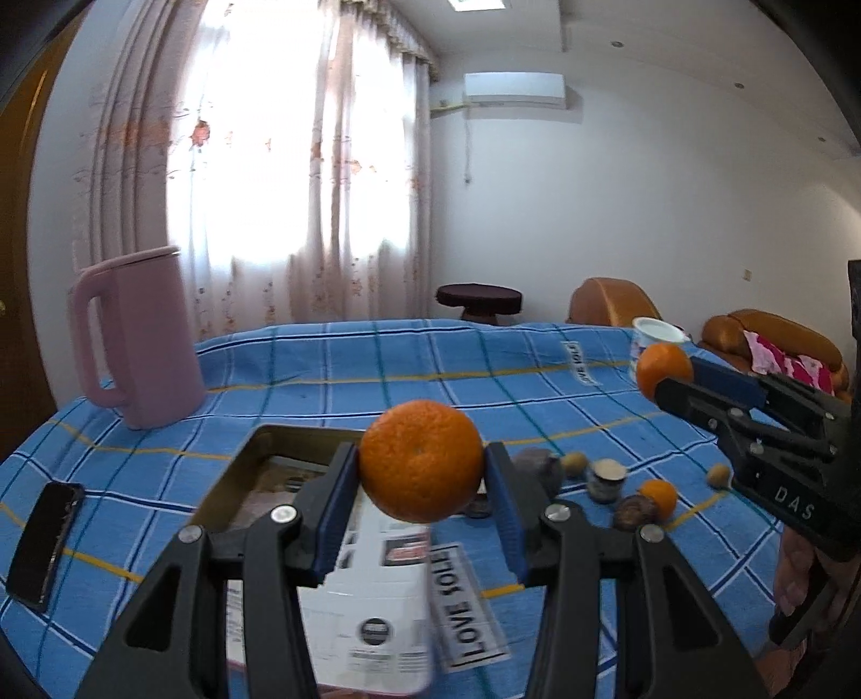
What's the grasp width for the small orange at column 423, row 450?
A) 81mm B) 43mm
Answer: B
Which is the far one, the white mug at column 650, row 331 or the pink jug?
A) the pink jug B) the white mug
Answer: B
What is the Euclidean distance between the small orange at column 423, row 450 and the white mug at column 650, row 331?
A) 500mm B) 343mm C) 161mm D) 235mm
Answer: A
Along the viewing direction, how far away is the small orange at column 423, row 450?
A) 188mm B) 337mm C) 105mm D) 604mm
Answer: C
